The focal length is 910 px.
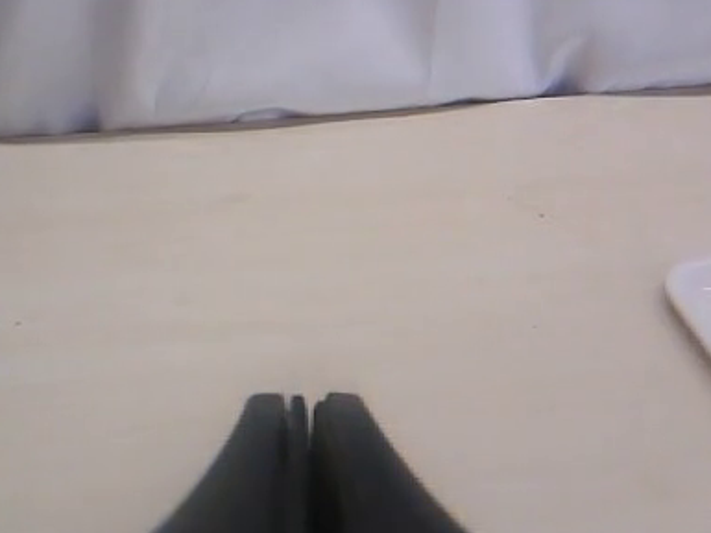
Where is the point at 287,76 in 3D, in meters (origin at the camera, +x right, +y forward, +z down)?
(-0.050, 0.656, -0.138)

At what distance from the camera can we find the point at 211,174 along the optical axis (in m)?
0.606

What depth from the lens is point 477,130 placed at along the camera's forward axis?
65.8 centimetres

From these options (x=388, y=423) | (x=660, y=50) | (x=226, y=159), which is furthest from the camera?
(x=660, y=50)

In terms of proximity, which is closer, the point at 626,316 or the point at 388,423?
the point at 388,423

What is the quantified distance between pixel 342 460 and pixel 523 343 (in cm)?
35.7

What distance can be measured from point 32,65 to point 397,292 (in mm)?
325

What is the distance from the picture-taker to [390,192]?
22.86 inches

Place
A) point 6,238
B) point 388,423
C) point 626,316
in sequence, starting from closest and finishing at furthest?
point 388,423 → point 626,316 → point 6,238

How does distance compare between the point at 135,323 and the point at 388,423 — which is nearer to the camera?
the point at 388,423

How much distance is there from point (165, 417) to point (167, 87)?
1.041ft

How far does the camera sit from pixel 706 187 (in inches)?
22.78

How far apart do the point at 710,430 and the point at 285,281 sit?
221 mm

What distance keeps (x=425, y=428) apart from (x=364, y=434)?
0.975 ft

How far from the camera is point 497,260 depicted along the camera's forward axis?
50.7 cm

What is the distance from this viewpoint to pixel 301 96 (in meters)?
0.668

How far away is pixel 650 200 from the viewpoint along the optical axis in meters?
0.566

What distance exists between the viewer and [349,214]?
556mm

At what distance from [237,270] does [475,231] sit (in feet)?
0.465

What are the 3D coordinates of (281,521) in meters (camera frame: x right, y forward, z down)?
(-0.007, 0.083, 0.023)

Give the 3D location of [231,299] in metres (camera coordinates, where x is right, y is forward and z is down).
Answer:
(-0.066, 0.479, 0.018)

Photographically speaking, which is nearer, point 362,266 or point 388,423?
point 388,423

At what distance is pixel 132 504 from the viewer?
359 millimetres
